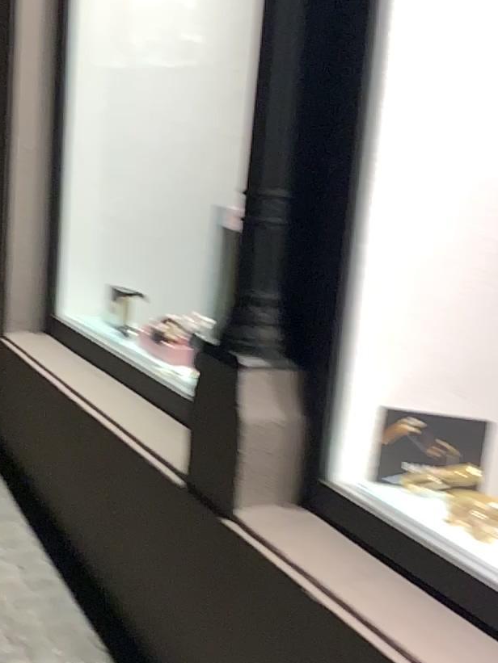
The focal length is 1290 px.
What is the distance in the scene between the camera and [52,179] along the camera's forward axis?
14.1ft

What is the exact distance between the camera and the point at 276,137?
2.49m

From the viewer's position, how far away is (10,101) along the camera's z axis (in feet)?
13.8

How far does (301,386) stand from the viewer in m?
2.52

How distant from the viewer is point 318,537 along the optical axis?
7.90ft

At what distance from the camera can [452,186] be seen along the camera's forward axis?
2.51 m

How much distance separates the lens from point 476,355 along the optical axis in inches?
102

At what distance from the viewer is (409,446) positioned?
8.22 ft
